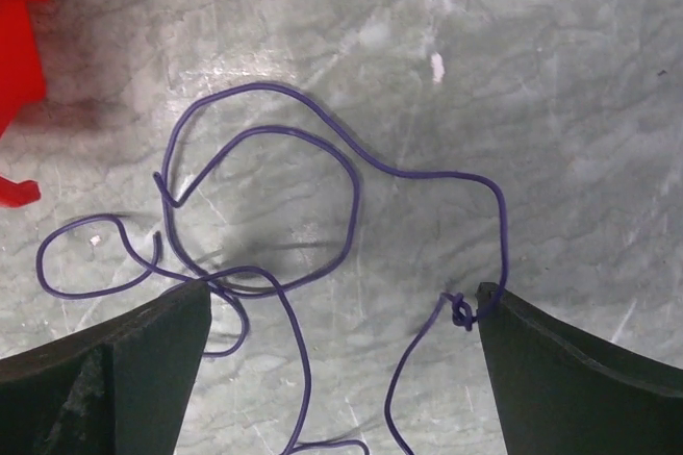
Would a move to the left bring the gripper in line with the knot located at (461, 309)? Nope.
